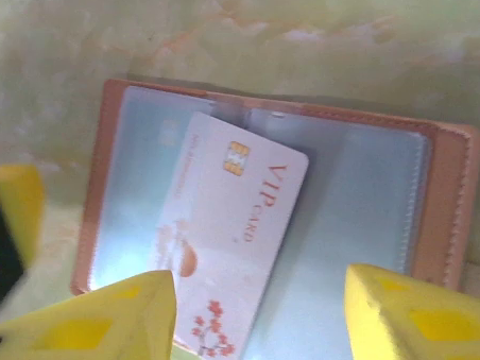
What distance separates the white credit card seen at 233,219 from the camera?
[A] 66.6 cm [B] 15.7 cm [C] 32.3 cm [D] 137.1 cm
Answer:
B
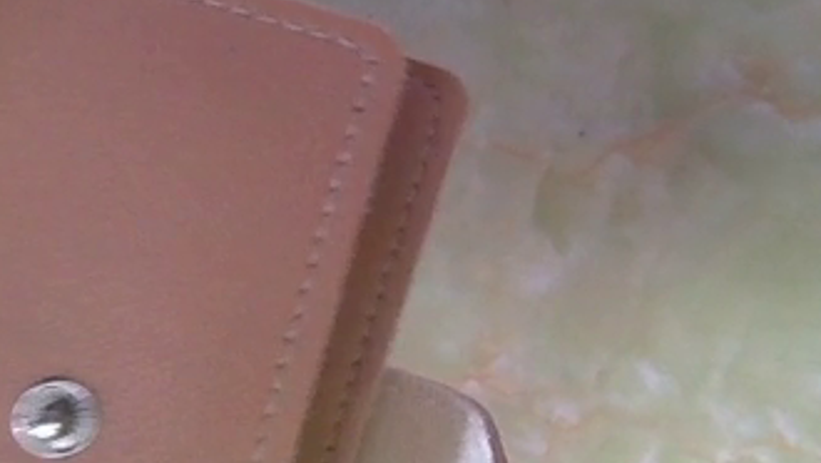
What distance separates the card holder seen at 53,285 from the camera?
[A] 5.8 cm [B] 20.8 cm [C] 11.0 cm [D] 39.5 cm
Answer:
C
